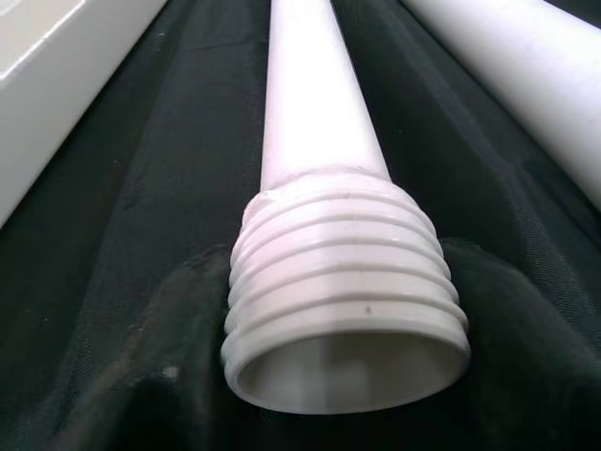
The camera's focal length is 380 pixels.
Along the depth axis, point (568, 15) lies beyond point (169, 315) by 70 millimetres.
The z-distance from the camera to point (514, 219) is 107 millimetres.
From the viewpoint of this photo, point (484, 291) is 67 millimetres away.
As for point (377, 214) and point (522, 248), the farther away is point (522, 248).
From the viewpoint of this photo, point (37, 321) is 113 millimetres away.
